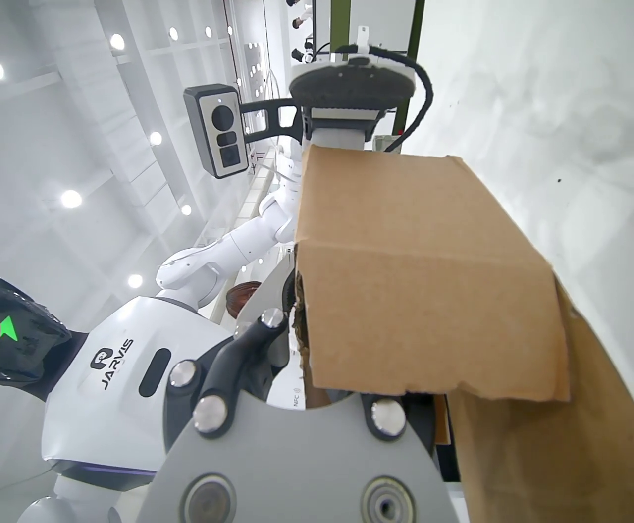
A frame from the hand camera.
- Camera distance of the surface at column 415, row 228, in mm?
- 68 millimetres
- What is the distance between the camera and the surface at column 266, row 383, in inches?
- 3.2 inches
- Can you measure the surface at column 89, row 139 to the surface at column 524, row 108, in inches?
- 187.7 inches
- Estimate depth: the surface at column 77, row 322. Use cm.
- 300.1 centimetres
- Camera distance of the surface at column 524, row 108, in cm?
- 19.7 centimetres
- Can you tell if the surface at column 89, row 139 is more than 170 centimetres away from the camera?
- yes
